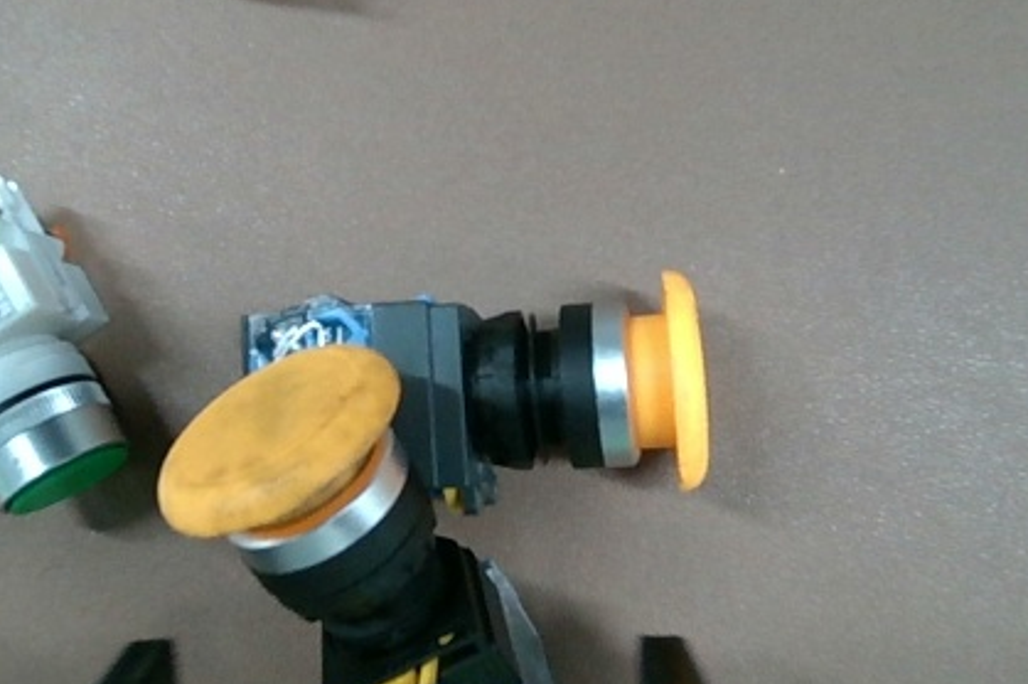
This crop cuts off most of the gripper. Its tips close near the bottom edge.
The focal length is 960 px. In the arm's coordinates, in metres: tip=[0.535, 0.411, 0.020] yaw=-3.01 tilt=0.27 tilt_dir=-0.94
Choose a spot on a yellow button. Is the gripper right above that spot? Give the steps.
Yellow button: at (379, 591)
Where the gripper would land: (407, 670)
Offset right in the picture ≈ 0.001 m
Offset up in the picture ≈ 0.018 m
Picture right, in the arm's axes = (cos(yaw), sin(yaw)) = (cos(-3.01), sin(-3.01)) = (-0.991, -0.131)
Picture up, in the arm's axes = (-sin(yaw), cos(yaw)) = (0.131, -0.991)
Move = offset right × picture right + offset up × picture up = 0.001 × (-0.991, -0.131) + 0.018 × (0.131, -0.991) = (0.001, -0.018) m
New position = tip + move = (0.535, 0.411) + (0.001, -0.018) = (0.536, 0.393) m
Distance to move = √(0.001² + (-0.018)²) = 0.018 m
Lined up (within 0.02 m)? 0.018 < 0.02, so yes
